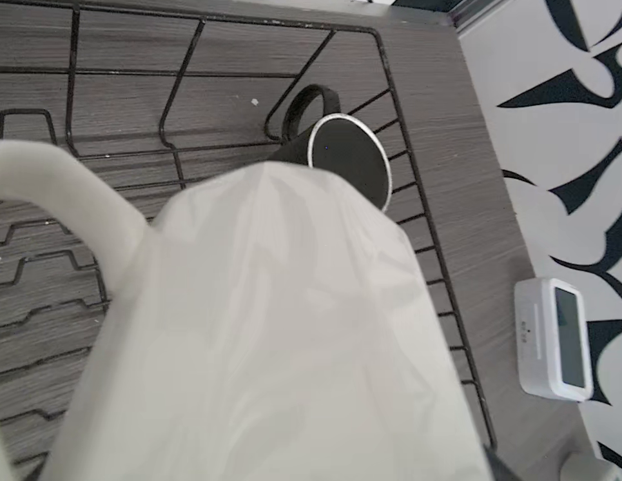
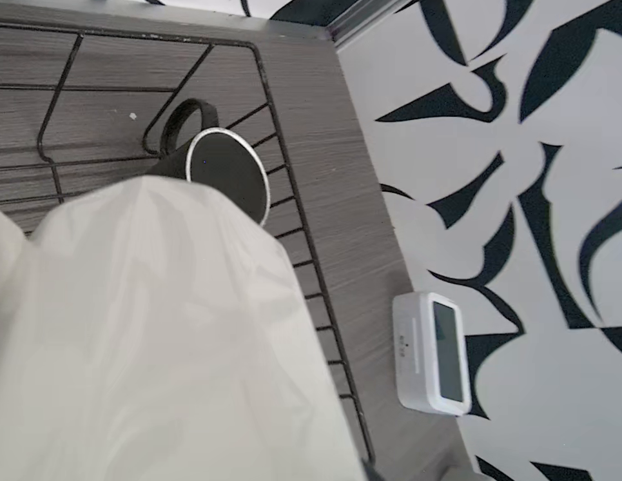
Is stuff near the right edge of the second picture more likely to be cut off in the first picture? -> yes
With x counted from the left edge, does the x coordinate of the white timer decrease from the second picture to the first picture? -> no
